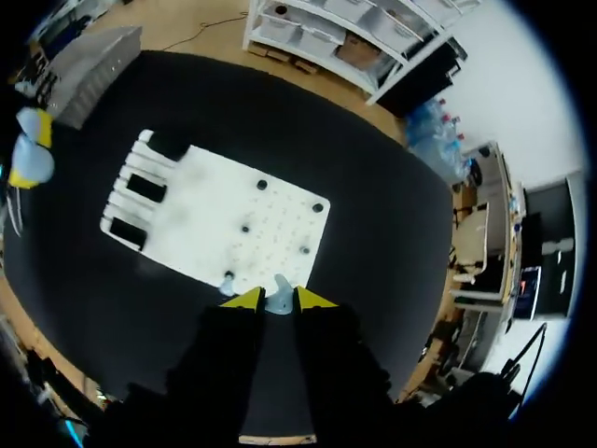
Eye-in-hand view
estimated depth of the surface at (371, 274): 290mm
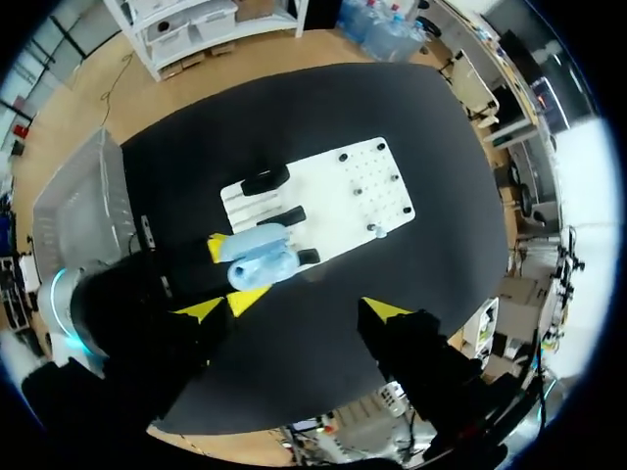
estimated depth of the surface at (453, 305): 355mm
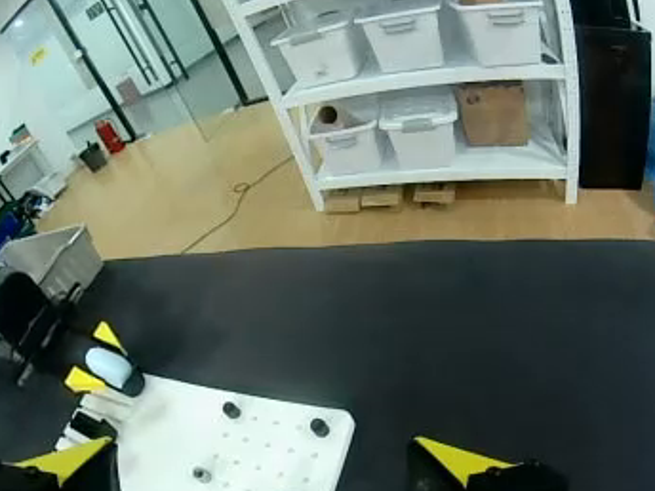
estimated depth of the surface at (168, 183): 2757mm
